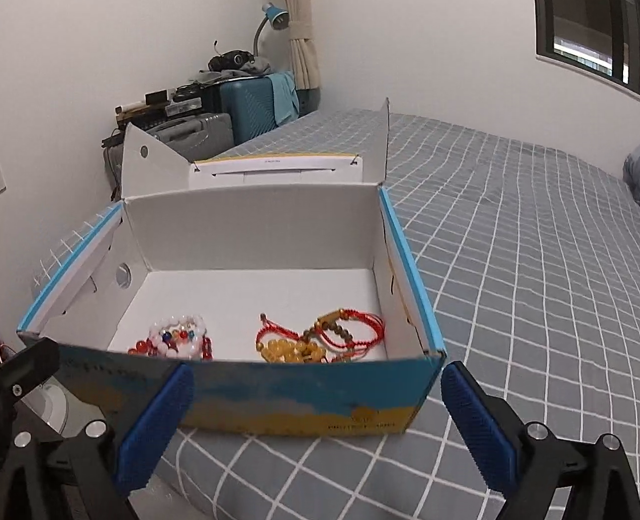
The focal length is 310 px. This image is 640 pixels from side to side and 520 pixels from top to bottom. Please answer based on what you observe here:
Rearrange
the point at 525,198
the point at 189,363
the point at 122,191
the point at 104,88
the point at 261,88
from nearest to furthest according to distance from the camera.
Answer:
the point at 189,363, the point at 122,191, the point at 525,198, the point at 104,88, the point at 261,88

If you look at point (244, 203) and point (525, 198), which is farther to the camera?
point (525, 198)

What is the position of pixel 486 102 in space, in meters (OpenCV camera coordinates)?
(0.651, -0.635, 0.967)

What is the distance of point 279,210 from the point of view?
354mm

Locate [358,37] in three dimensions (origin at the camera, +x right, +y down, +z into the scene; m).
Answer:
(0.168, -0.989, 1.082)

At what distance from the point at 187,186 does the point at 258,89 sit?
0.732m

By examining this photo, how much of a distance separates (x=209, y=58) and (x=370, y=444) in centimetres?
143.0

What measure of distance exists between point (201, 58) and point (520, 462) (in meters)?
1.444

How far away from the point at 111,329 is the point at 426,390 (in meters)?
0.348

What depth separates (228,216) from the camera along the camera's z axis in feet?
1.173

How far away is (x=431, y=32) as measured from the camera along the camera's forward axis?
3.032ft

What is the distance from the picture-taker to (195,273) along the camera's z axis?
1.308ft

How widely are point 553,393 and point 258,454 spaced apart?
291 mm

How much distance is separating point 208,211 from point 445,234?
37.3 cm

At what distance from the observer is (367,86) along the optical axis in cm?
120.1

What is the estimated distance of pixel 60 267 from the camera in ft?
0.752

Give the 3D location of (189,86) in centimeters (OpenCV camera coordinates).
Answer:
(-50.4, -68.7, 97.9)

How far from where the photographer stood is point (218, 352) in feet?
0.961

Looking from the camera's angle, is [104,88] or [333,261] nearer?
[333,261]

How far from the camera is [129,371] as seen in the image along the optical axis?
0.169m

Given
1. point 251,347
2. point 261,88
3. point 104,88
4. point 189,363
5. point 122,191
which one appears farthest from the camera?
point 261,88

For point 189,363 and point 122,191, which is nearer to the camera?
point 189,363

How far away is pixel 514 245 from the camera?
1.529ft
